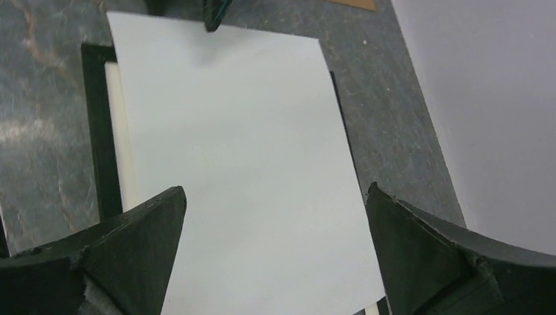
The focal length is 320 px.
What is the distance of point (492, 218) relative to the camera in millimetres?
638

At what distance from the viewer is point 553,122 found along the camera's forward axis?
0.543 metres

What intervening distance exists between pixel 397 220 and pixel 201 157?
0.273 meters

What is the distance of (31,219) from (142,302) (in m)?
0.218

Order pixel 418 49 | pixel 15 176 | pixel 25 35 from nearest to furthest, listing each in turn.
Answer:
pixel 15 176 < pixel 25 35 < pixel 418 49

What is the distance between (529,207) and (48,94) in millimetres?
756

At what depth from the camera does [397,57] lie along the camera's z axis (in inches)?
25.55

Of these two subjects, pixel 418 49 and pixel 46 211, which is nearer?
pixel 46 211

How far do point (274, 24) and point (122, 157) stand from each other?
28.9 cm

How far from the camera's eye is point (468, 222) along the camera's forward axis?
2.164ft

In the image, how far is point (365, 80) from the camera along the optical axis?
562 mm

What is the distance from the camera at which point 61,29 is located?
0.981ft

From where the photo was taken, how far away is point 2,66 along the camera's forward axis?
26.7 centimetres

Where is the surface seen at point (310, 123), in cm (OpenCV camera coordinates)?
(4.7, -4.9, 46.0)

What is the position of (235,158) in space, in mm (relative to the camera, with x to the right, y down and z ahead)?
(-50, 2, 375)

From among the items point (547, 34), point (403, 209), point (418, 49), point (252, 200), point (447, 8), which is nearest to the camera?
point (403, 209)

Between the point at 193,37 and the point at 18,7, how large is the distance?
0.537 feet

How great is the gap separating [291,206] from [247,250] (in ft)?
0.272

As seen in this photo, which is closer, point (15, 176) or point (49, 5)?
point (15, 176)

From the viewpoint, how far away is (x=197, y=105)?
36.3 cm

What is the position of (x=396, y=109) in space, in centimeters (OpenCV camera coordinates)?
(22.3, -9.0, 59.9)

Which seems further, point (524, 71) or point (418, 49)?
point (418, 49)

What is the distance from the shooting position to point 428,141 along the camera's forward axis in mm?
642
